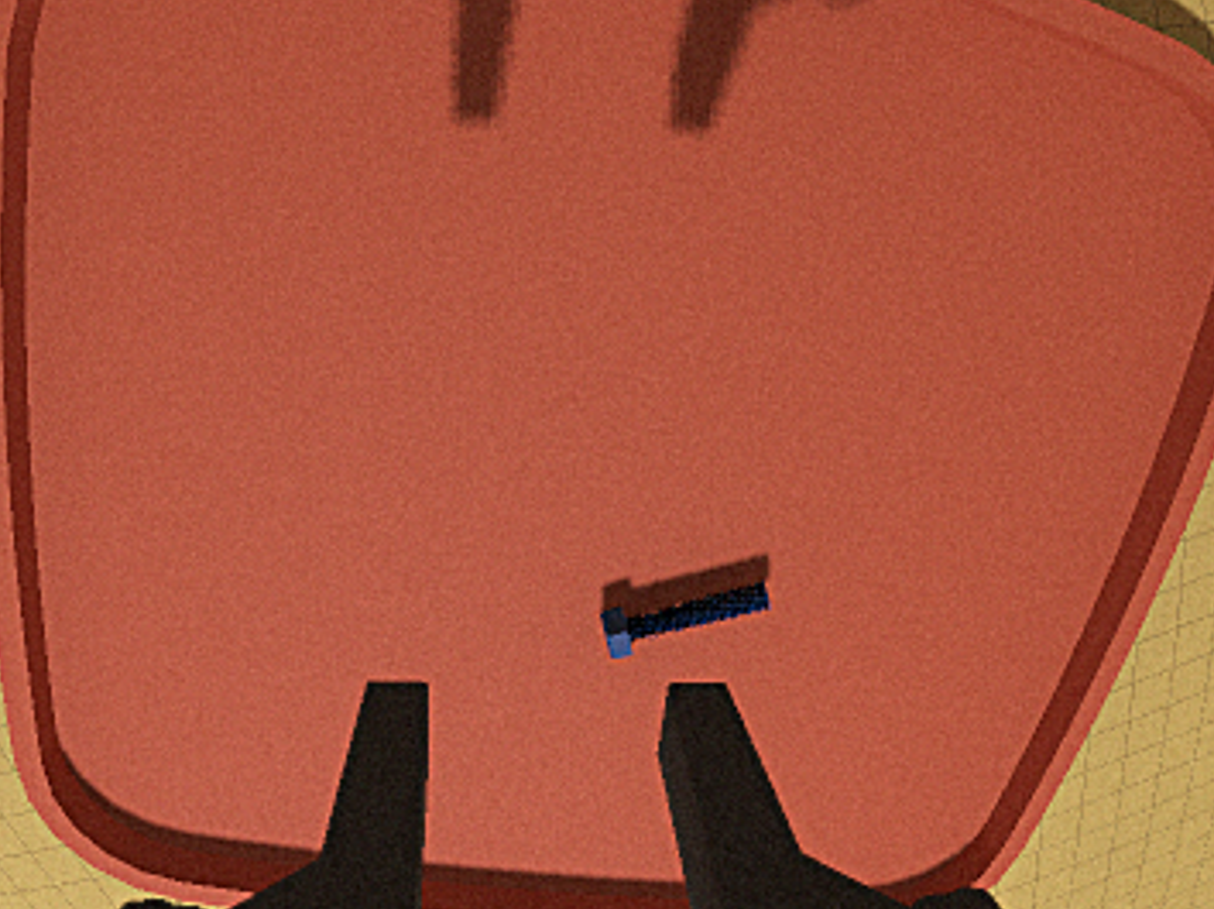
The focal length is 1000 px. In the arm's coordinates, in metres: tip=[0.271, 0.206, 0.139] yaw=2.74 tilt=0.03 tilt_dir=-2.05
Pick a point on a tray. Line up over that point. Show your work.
Tray: pixel (570, 358)
Spot straight below the gripper: (517, 443)
Offset right in the picture ~ 0.009 m
Offset up in the picture ~ 0.016 m
Picture right, in the arm's axes = (cos(yaw), sin(yaw)) = (cos(2.74), sin(2.74)) = (-0.920, 0.391)
Picture up, in the arm's axes = (-sin(yaw), cos(yaw)) = (-0.391, -0.920)
Move = offset right * picture right + offset up * picture up = 0.009 * (-0.920, 0.391) + 0.016 * (-0.391, -0.920) = (-0.015, -0.011) m
Goal = tip + move = (0.271, 0.206) + (-0.015, -0.011) = (0.256, 0.195) m
Length of the move = sqrt((-0.015)**2 + (-0.011)**2) = 0.019 m
Lined up already (within 0.02 m)? 0.019 < 0.02, so yes
